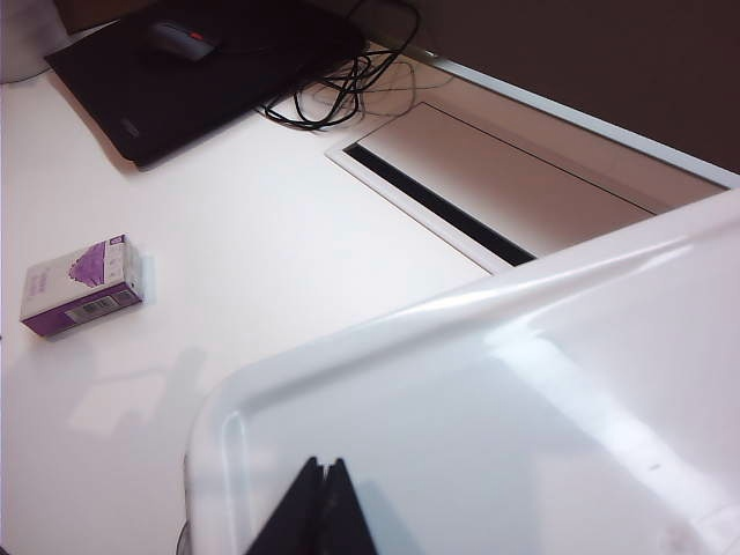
The breadth of the box is about 5.2 cm.
Seen from the camera, the box lies at a depth of 35.4 cm.
